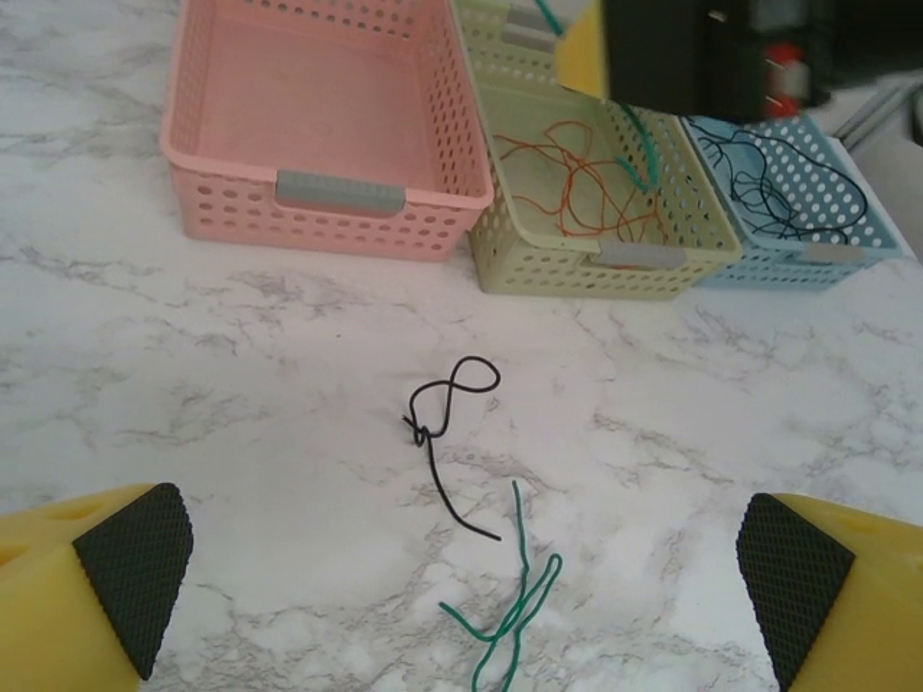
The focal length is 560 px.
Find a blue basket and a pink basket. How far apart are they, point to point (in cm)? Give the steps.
Blue basket: pixel (812, 260), depth: about 50.5 cm
Pink basket: pixel (322, 129), depth: about 48.0 cm
Gap in the image plane: about 45.1 cm
Depth gap = 50.5 - 48.0 = 2.5 cm
Distance = sqrt(gap in the image plane^2 + depth gap^2) = sqrt(45.1^2 + 2.5^2) = 45.2 cm
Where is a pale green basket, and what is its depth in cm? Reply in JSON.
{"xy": [524, 258], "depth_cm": 40.6}
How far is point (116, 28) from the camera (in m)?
0.469
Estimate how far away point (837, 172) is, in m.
0.591
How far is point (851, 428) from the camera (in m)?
0.513
